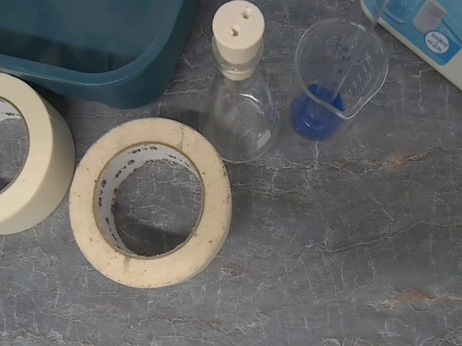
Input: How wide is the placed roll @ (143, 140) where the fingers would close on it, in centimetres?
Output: Approximately 11.8 centimetres.
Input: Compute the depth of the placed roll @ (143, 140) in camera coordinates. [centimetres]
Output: The placed roll @ (143, 140) sits about 25.1 centimetres away.
